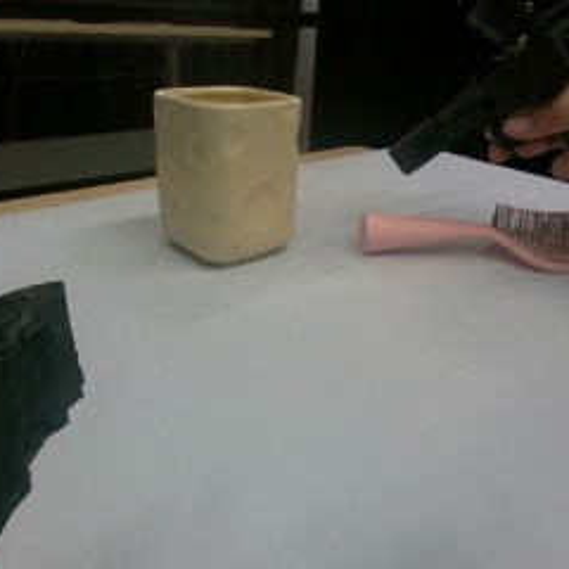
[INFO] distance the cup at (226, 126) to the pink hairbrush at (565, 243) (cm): 27.8
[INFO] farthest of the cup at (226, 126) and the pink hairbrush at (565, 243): pink hairbrush
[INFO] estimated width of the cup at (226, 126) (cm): 9.8
